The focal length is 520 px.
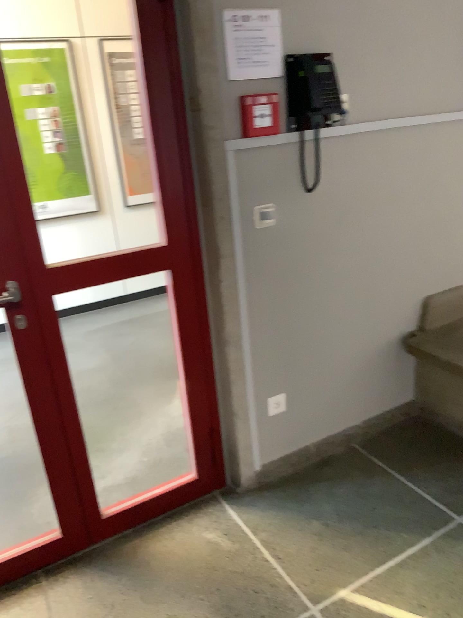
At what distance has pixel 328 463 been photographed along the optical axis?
7.66 ft

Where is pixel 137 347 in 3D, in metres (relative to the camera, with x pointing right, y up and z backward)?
(-0.69, -0.29, -3.74)

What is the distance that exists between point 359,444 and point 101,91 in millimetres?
3320

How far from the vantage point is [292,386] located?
2.24 meters

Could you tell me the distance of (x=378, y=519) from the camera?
200 centimetres

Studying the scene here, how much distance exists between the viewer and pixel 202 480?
2.19 metres

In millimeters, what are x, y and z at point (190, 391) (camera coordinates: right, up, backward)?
(-164, -328, -2020)

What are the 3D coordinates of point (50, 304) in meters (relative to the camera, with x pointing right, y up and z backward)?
(-0.59, 0.01, -1.68)

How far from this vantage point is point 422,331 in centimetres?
248

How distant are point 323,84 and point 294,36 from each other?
0.20 m

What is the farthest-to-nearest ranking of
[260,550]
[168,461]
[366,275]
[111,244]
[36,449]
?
[111,244]
[36,449]
[168,461]
[366,275]
[260,550]

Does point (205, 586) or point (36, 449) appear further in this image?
point (36, 449)

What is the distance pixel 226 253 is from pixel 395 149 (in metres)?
0.91

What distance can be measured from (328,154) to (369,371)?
104cm

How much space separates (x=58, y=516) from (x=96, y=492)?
13.2 inches

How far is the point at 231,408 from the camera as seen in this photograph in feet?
6.82

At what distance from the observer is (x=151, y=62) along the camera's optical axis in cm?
163

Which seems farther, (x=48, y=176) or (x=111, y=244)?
(x=111, y=244)

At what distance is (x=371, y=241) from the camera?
225cm

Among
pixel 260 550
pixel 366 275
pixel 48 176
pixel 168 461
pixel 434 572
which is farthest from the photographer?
pixel 48 176

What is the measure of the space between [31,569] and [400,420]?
1.77 meters

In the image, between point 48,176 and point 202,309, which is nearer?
point 202,309

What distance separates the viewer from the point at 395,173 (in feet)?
7.26
